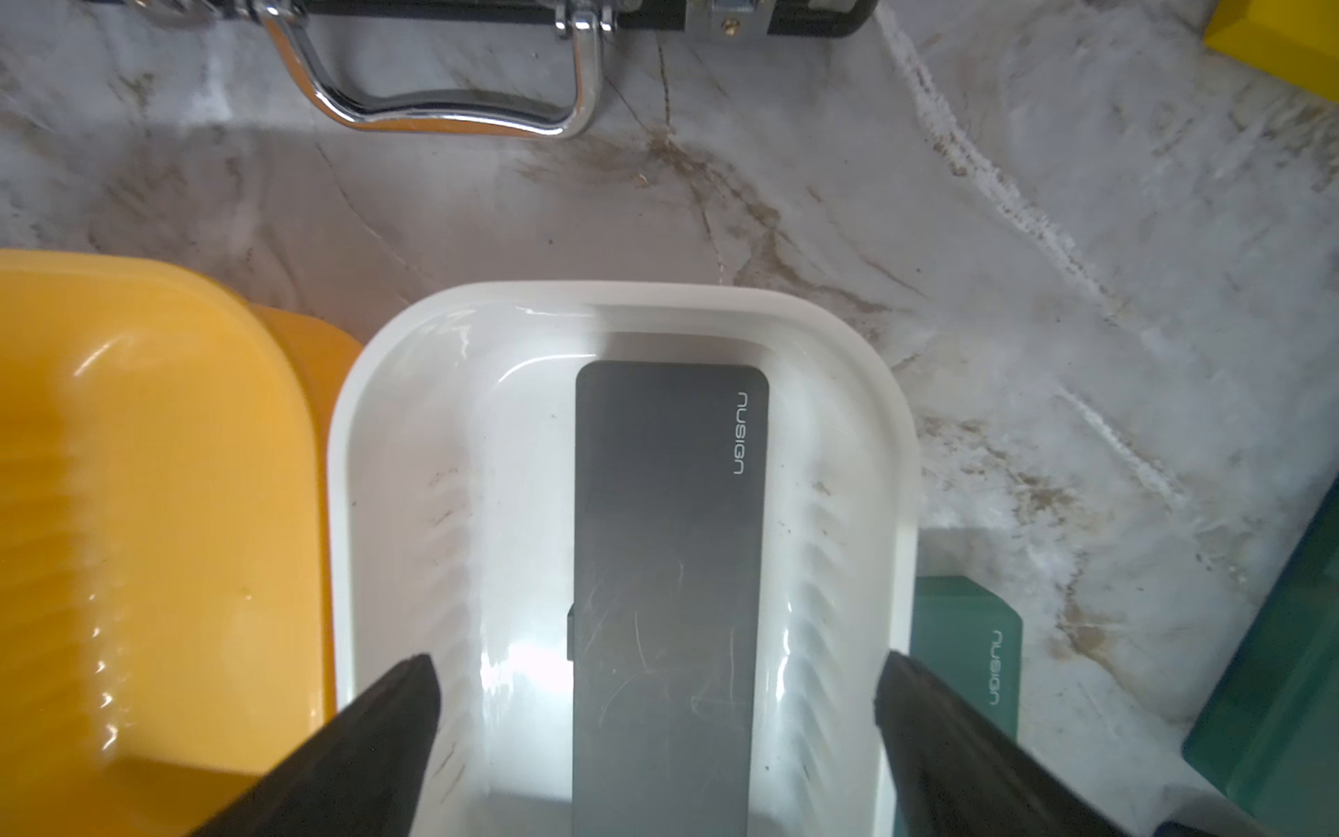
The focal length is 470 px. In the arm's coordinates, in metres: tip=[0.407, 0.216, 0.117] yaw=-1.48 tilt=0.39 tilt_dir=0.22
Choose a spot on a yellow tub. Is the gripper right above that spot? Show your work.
Yellow tub: pixel (144, 450)
Where the gripper would land: (674, 551)
Gap right in the picture ≈ -0.221 m
Gap up in the picture ≈ 0.029 m
Picture right, in the arm's axes = (cos(yaw), sin(yaw)) = (cos(-1.48), sin(-1.48)) = (0.091, -0.996)
Picture up, in the arm's axes = (-sin(yaw), cos(yaw)) = (0.996, 0.091)
Move = gap right × picture right + gap up × picture up = -0.221 × (0.091, -0.996) + 0.029 × (0.996, 0.091) = (0.009, 0.223) m
New position = tip + move = (0.407, 0.216) + (0.009, 0.223) = (0.416, 0.439) m
Distance to move = √(0.009² + 0.223²) = 0.223 m
Lined up (within 0.02 m)? 0.223 ≥ 0.02, so no
